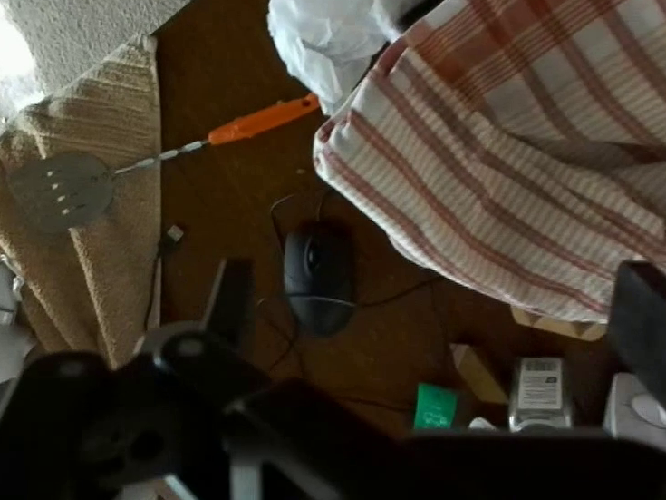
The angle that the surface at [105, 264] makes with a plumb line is 61 deg.
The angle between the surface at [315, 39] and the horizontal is 18 deg.
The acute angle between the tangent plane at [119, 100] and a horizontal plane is 3 deg.
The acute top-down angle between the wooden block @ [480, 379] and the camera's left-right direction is 50 deg.
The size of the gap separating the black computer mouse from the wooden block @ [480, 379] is 8.8 cm.
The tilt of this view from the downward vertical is 29 deg.
